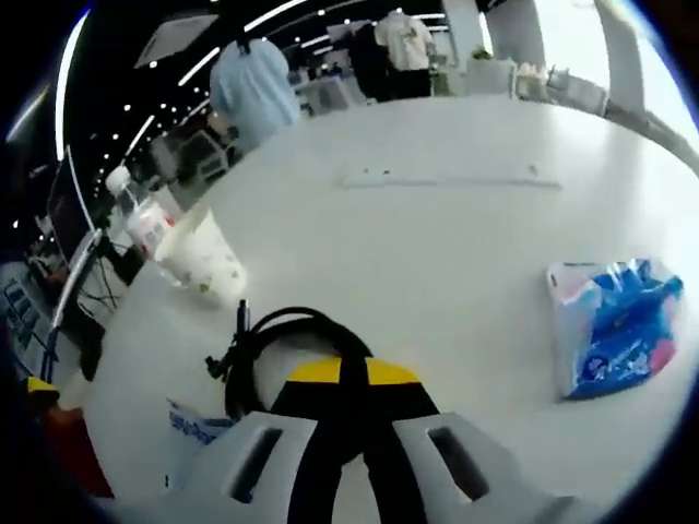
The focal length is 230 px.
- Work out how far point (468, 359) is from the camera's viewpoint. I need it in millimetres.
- 112 mm
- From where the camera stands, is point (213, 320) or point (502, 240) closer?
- point (502, 240)
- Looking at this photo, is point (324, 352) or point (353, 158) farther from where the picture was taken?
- point (353, 158)
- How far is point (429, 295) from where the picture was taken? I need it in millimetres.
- 149 mm
